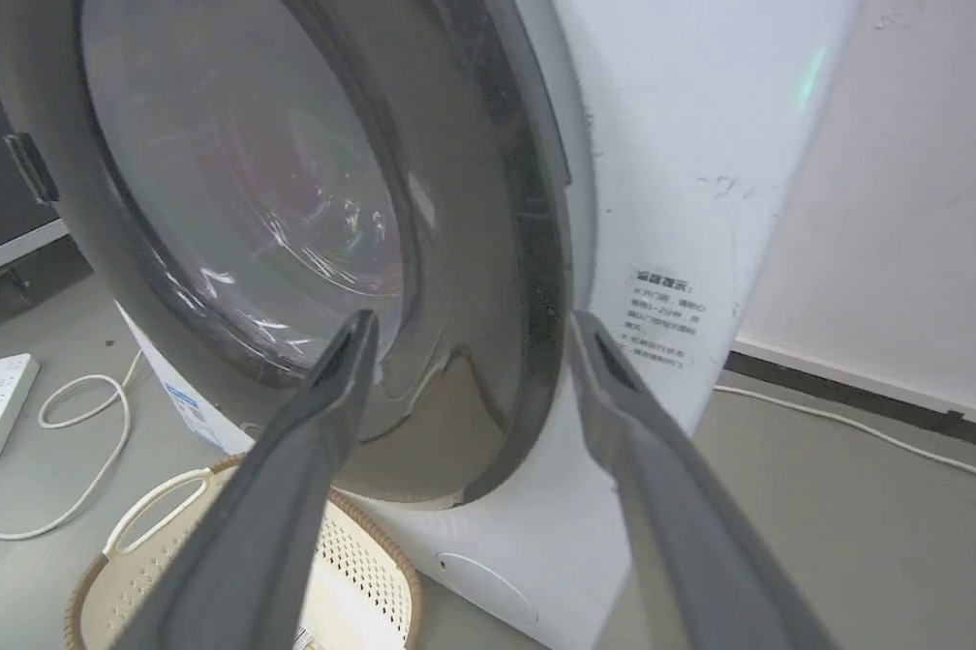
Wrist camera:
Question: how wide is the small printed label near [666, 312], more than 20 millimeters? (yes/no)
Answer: Yes

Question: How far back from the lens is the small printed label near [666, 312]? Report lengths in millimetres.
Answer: 206

